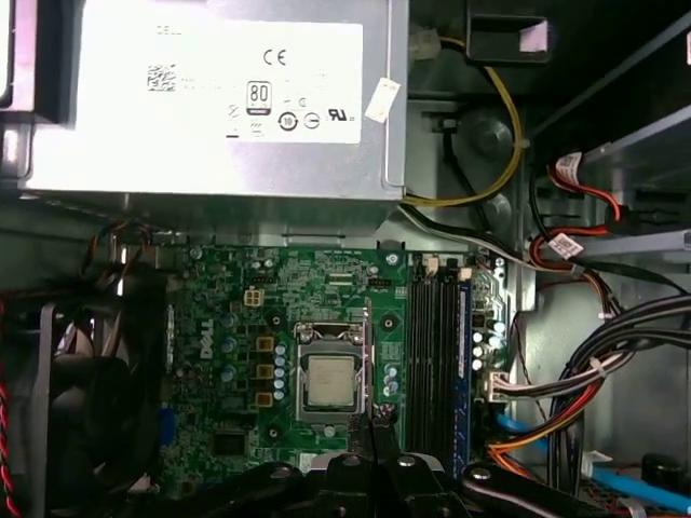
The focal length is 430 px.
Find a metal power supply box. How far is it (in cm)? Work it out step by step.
Position in the image: (239, 99)
Endpoints: (72, 116), (405, 116)
Apparent span = 405 - 72 = 333 px
Actual span ≈ 11.5 cm
Depth = focal length · actual span / apparent span = 430 · 11.5 / 333 = 14.8 cm
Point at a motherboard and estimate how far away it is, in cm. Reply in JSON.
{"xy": [294, 340], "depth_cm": 28.5}
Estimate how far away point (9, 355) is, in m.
0.14
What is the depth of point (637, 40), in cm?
20.3
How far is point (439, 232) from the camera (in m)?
0.28
